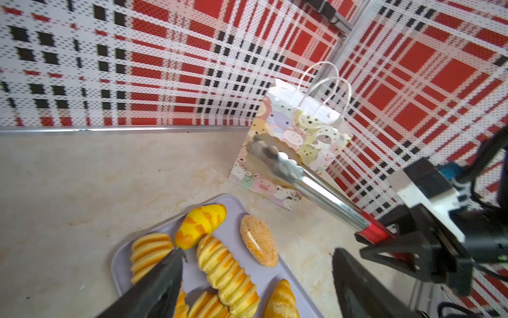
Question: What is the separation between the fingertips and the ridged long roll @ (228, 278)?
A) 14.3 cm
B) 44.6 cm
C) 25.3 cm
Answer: C

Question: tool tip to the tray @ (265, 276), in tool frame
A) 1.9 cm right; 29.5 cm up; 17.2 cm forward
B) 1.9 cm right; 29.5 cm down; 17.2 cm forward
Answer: B

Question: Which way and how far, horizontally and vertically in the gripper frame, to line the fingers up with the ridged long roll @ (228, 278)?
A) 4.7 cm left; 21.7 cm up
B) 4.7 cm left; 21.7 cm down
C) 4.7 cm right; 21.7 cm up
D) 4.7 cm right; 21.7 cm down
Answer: B

